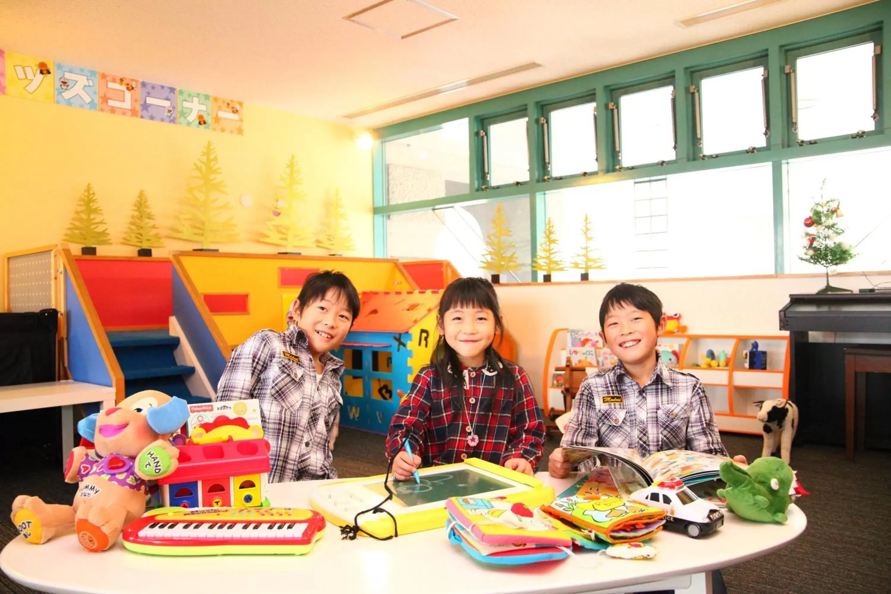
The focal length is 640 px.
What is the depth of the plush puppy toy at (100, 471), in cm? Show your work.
Opposite edges: (160, 392), (32, 543)
Actual span ≈ 30.2 cm
Span in the image = √((160 - 32)² + (543 - 392)²) = 198 px
Distance = focal length · actual span / span in the image = 640 · 30.2 / 198 = 97.6 cm
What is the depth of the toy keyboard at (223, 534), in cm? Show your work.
Opposite edges: (123, 531), (323, 531)
Actual span ≈ 27.8 cm
Span in the image = 323 - 123 = 200 px
Distance = focal length · actual span / span in the image = 640 · 27.8 / 200 = 89.0 cm
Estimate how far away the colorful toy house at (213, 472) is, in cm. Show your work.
Opposite edges: (156, 481), (268, 475)
Actual span ≈ 18.2 cm
Span in the image = √((268 - 156)² + (481 - 475)²) = 112 px
Distance = focal length · actual span / span in the image = 640 · 18.2 / 112 = 104.0 cm
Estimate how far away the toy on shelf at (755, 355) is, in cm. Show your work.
Opposite edges: (755, 340), (755, 369)
Actual span ≈ 19.3 cm
Span in the image = 369 - 340 = 29 px
Distance = focal length · actual span / span in the image = 640 · 19.3 / 29 = 425.9 cm
